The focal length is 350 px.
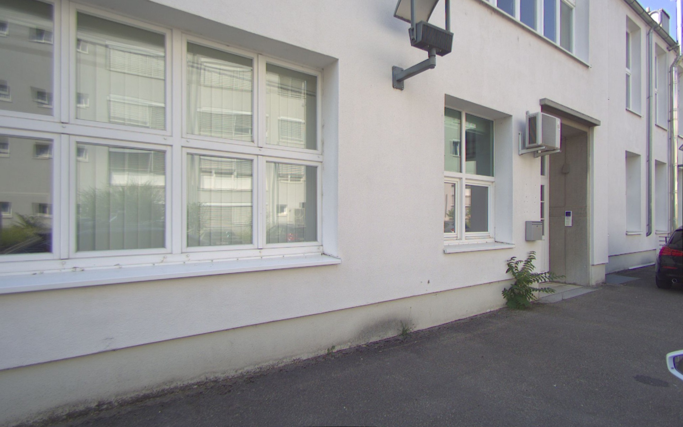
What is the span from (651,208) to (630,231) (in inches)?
138

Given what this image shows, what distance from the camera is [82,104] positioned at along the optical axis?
3.05 m

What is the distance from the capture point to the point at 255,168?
12.1 ft

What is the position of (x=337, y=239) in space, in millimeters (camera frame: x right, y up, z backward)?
(-70, -253, -3887)

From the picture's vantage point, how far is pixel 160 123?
316 centimetres

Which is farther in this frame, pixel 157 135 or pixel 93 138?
pixel 157 135

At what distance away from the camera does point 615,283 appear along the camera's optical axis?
7.93 metres

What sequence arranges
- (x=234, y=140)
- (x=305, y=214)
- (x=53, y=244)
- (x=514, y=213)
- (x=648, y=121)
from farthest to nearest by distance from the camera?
1. (x=648, y=121)
2. (x=514, y=213)
3. (x=305, y=214)
4. (x=234, y=140)
5. (x=53, y=244)

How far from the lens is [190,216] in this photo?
362cm

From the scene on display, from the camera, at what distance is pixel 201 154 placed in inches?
133

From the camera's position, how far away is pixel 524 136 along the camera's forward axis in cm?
575

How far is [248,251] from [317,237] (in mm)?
836

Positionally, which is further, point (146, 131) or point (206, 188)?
point (206, 188)

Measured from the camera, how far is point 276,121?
415cm

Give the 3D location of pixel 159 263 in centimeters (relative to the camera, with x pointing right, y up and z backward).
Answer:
(-164, -41, -312)

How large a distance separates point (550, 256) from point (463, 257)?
4.39m

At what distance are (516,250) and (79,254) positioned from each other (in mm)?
6041

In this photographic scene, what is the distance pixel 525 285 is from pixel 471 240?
4.46ft

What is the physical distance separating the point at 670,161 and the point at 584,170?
8.94m

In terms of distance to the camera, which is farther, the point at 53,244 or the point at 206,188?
the point at 206,188

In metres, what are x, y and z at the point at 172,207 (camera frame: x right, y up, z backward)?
(-1.57, 0.08, -3.20)

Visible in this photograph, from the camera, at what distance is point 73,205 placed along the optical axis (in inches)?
119

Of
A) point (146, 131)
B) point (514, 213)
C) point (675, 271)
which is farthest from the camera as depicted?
point (675, 271)
